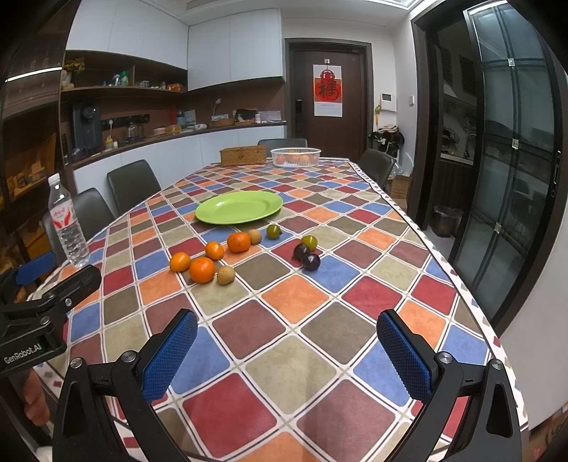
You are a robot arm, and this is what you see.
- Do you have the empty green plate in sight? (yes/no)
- yes
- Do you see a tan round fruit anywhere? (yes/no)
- yes
